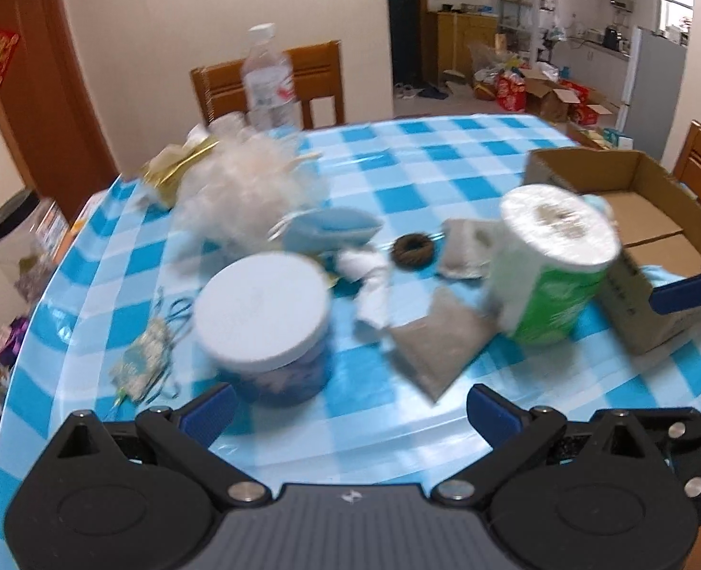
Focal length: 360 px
Operator: Locate a white-lidded jar and estimate the distance from the camera (millimeters). Write 'N/A' for anything that's not in the picture.
Robot: x=259, y=316, 229 mm
Operator: If I'm looking through this camera, how far away is the spot at x=331, y=398? Measure in millimeters.
Robot: Approx. 259 mm.
Operator: Which is nearest the camera out of the spot at x=52, y=305 and the spot at x=175, y=435?
Robot: The spot at x=175, y=435.
